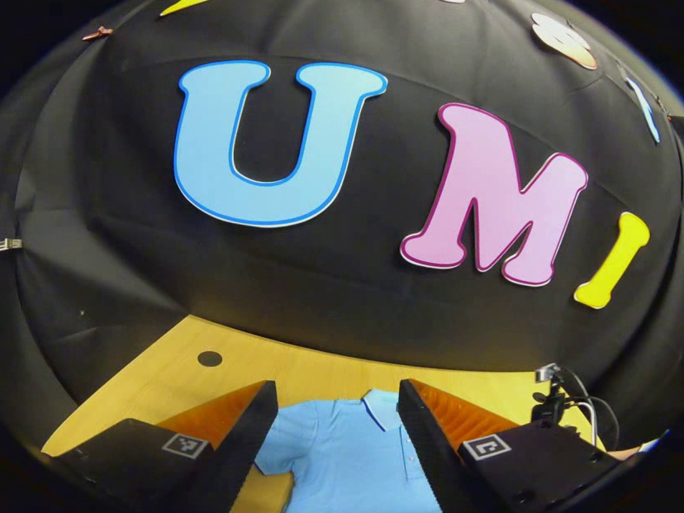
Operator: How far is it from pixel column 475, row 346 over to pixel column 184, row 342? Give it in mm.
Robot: Somewhere around 692 mm.
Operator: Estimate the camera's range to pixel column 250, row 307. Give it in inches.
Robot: Maybe 21.0 in.
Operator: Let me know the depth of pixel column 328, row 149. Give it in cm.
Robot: Pixel column 328, row 149 sits about 35.2 cm away.
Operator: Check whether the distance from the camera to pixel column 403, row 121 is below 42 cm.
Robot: yes
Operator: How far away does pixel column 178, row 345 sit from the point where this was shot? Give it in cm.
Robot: 49.5 cm.
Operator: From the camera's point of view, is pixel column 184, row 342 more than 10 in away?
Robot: yes
